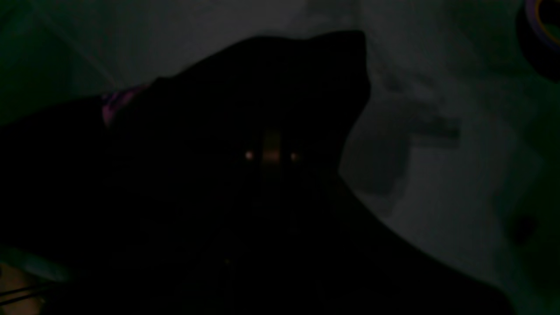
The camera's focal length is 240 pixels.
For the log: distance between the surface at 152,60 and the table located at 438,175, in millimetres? 264 millimetres
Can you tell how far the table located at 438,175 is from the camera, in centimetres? 15.4 centimetres
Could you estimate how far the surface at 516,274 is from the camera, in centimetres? 13.8 centimetres
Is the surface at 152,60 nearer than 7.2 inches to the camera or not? Nope
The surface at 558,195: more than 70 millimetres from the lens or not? Yep
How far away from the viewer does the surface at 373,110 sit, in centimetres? 16.9 centimetres
